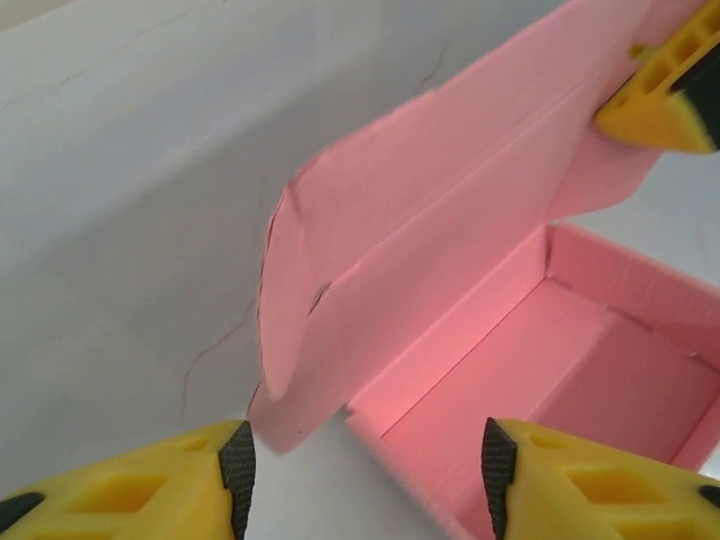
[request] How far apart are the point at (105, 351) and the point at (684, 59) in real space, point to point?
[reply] 28.1 cm
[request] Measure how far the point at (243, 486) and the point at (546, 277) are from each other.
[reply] 22.6 cm
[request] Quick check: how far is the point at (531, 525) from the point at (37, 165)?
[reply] 32.8 cm
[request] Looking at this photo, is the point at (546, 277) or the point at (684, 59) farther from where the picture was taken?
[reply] the point at (546, 277)
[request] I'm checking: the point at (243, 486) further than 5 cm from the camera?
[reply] yes
